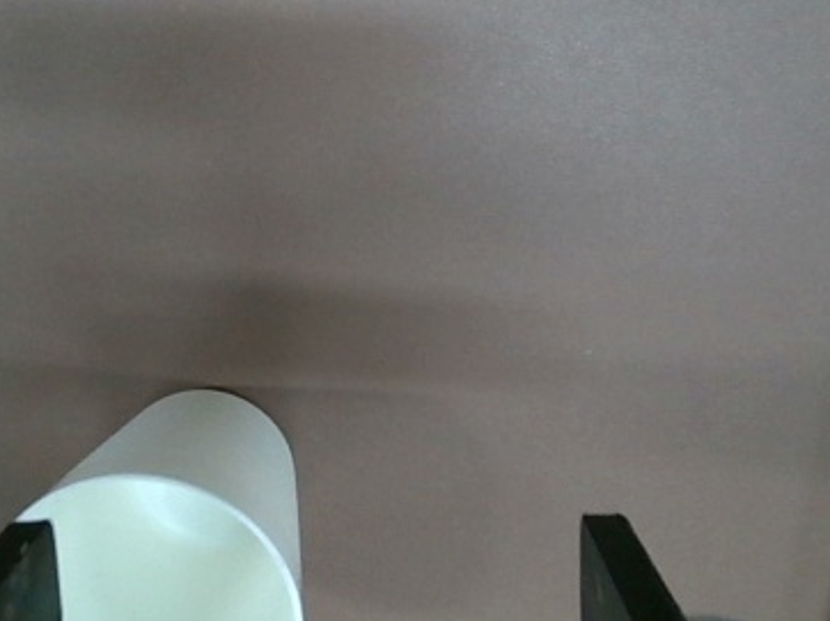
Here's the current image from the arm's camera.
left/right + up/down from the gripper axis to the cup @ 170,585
Left by 2.0 inches and down by 2.5 inches
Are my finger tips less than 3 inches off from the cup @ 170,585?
No
